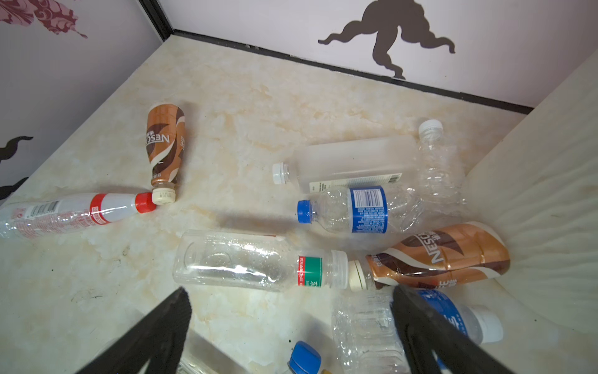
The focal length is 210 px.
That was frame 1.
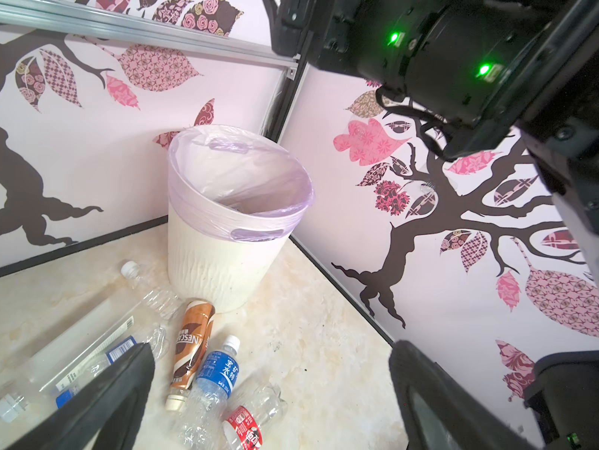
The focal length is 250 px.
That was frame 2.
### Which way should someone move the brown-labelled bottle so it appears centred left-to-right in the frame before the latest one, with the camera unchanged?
left

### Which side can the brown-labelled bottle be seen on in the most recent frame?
left

